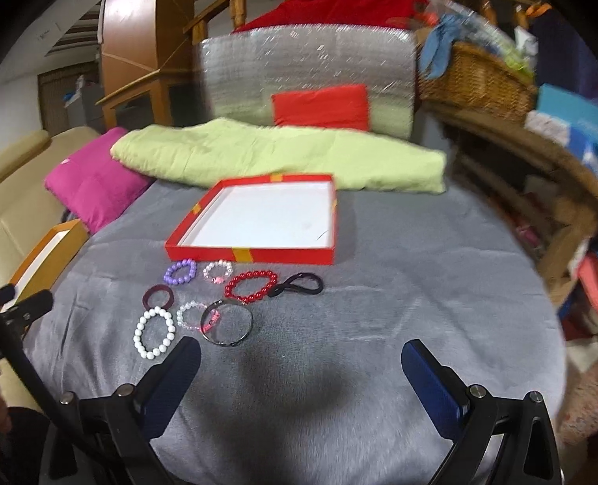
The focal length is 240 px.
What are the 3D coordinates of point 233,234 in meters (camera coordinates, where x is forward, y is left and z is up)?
(0.399, 0.111, 0.015)

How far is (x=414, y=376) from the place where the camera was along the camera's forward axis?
0.279ft

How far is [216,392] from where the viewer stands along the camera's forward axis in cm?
19.5

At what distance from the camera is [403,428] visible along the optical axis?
15.8 centimetres

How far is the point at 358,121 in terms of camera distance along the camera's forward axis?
0.884m

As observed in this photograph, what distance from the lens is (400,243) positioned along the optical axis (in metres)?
0.371

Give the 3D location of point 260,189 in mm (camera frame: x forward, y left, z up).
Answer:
(539, 86, 122)

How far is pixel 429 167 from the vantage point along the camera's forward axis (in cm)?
49.1

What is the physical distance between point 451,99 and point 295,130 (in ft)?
1.726

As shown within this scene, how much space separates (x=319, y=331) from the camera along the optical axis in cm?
24.6

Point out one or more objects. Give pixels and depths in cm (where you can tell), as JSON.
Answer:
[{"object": "black hair tie", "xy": [299, 286]}, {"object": "shallow red box", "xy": [256, 227], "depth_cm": 41.1}, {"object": "white bead bracelet", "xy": [154, 332]}, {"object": "metal bangle", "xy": [227, 322]}, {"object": "wicker basket", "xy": [477, 81]}]

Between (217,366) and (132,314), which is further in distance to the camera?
(132,314)

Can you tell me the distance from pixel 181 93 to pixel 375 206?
1060mm

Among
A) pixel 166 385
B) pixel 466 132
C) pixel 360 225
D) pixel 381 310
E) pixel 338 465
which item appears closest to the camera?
pixel 166 385

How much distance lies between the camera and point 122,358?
218 millimetres

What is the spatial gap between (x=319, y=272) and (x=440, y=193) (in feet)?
1.418

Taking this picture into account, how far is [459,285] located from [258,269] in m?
0.289

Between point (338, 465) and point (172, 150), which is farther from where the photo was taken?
point (172, 150)
